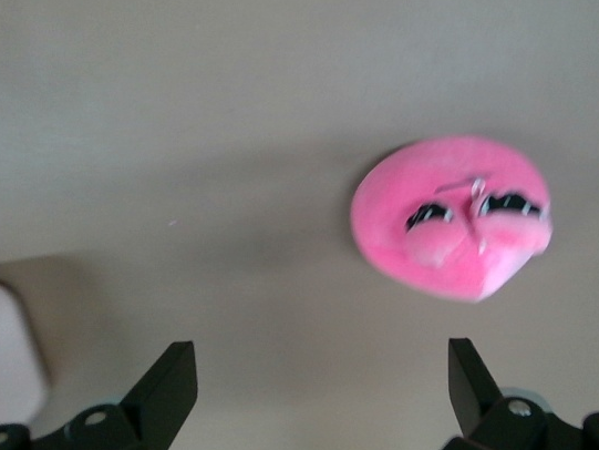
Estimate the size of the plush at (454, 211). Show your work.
Physical size ~ 17.5 cm
Edge pixels: (384, 273), (522, 154)
Size in the image = sqrt((522 - 384)**2 + (273 - 154)**2) = 182 px
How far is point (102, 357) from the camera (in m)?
0.555
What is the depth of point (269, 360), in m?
0.545
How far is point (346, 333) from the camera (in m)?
0.533
